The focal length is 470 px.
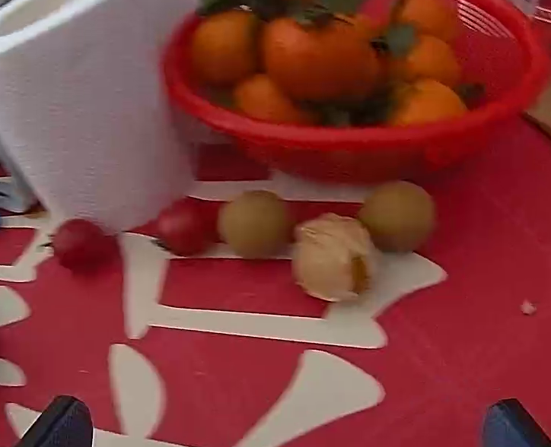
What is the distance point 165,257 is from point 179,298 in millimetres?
22

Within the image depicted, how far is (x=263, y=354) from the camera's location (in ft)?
0.50

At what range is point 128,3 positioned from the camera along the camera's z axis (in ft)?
0.48

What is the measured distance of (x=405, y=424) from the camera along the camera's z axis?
0.426 ft

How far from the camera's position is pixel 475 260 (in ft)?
0.54

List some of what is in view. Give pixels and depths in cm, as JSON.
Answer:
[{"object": "paper towel roll", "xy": [80, 112], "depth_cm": 15.5}, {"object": "husked fruit", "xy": [332, 257], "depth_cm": 14.7}, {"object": "red tablecloth", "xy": [431, 353], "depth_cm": 14.3}]

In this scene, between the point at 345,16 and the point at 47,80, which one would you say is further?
the point at 345,16

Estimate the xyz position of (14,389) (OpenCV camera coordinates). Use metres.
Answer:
(-0.104, 0.063, 0.156)

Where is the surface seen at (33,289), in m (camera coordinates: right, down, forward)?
(-0.107, 0.027, 0.187)

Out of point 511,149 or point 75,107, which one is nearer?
point 75,107

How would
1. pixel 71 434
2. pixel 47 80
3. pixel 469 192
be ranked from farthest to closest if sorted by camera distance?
pixel 469 192
pixel 47 80
pixel 71 434

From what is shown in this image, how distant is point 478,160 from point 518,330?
0.276ft

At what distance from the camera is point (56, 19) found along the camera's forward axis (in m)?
0.13

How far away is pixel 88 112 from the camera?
15.7 centimetres

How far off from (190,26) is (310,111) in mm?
76

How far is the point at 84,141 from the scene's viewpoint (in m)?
0.16

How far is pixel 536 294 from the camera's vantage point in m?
0.15

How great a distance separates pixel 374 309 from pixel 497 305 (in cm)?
4.4
